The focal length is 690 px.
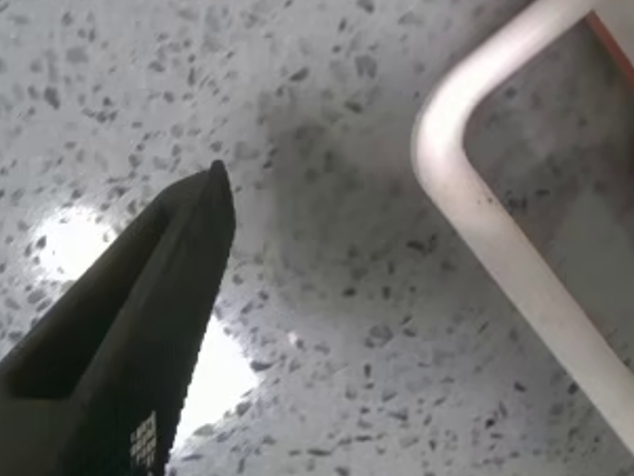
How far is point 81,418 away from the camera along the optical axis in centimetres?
7.9

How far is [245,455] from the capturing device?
17.4cm

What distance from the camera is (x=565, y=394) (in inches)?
6.70

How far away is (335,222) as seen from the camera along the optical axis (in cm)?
16.4

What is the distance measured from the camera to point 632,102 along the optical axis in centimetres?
15.8

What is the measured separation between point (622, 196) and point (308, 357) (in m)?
0.09

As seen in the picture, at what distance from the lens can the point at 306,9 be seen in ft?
0.51

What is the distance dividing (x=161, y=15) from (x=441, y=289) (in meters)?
0.09

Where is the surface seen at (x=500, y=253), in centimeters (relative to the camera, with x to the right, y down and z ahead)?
(3.3, 0.3, 12.1)

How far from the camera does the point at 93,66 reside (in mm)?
160

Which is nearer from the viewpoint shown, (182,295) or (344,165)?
(182,295)

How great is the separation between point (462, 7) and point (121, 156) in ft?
0.28

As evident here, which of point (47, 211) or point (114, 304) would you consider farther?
point (47, 211)

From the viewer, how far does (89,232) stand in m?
0.17

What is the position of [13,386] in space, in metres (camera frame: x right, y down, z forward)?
(-0.034, 0.017, 0.085)

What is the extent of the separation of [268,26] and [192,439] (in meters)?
0.10

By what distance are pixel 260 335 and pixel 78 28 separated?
0.263 ft

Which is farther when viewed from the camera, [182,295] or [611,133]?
[611,133]

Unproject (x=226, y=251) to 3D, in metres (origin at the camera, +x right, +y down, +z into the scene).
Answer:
(-0.016, 0.002, 0.129)

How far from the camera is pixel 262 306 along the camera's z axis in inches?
6.61

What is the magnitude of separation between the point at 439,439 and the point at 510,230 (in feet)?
0.24
